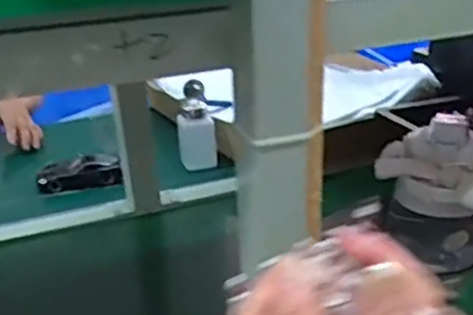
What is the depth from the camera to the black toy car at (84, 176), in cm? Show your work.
Opposite edges: (35, 179), (121, 167)
True size parallel to the image plane ≈ 13.7 cm
Apparent size = √((121 − 35)² + (179 − 167)²) = 87 px
Focal length ≈ 650 px
Depth = focal length × true size / apparent size = 650 × 13.7 / 87 = 102.4 cm
